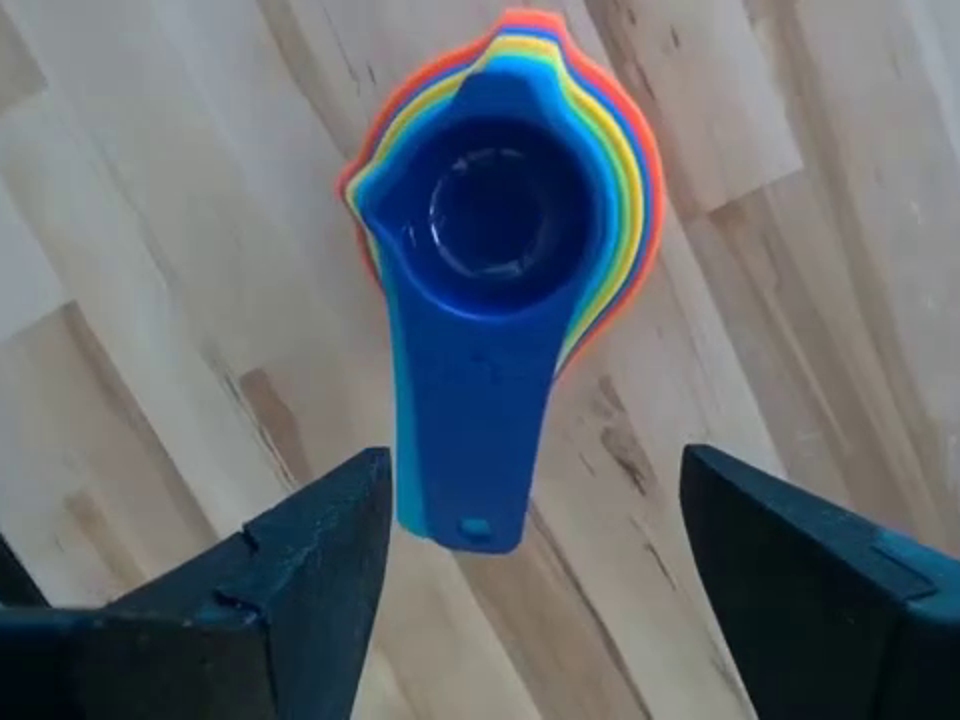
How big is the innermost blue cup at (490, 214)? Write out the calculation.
Actual size ≈ 5.0 cm
Opposite edges: (407, 263), (578, 165)
Apparent size = √((578 − 407)² + (263 − 165)²) = 197 px
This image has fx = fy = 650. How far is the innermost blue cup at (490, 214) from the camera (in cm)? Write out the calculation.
Depth = focal length × actual size ÷ apparent size = 650 × 5.0 ÷ 197 = 16.5 cm
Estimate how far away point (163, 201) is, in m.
0.243
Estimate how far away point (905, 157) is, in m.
0.213
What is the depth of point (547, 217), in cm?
16.6
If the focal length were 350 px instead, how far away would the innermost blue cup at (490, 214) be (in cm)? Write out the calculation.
Depth = focal length × actual size ÷ apparent size = 350 × 5.0 ÷ 197 = 8.9 cm
